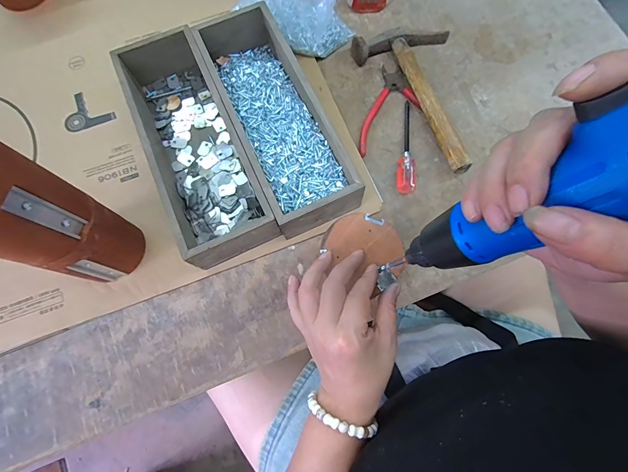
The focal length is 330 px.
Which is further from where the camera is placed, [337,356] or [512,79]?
[512,79]

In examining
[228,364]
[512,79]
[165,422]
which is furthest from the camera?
[165,422]

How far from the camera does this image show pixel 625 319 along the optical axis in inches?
8.07

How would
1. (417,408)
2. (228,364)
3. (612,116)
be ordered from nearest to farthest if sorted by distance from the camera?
(612,116), (417,408), (228,364)

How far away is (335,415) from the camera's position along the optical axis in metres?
0.260

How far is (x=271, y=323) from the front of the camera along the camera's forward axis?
0.385 meters

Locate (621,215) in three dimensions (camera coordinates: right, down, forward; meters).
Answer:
(0.115, -0.008, 0.119)

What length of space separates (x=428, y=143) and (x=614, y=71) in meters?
0.339

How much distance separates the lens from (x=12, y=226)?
0.243 m

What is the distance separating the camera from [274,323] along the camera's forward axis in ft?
1.266

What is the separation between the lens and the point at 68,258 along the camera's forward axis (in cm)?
30.6

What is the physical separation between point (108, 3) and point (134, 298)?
1.485 ft

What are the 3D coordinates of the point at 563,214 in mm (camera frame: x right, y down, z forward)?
(97, -8, 124)

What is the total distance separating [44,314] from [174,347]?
5.80 inches

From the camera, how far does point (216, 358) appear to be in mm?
375

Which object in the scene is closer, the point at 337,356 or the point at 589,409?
the point at 589,409

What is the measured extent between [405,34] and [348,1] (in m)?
0.107

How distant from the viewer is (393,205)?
16.34 inches

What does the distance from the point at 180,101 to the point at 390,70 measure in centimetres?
29.5

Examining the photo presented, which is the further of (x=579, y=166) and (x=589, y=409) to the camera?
(x=589, y=409)

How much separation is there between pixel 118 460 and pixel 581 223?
1.237m

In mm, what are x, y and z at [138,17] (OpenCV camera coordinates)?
(-264, -328, 504)

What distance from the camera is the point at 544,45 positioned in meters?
0.472
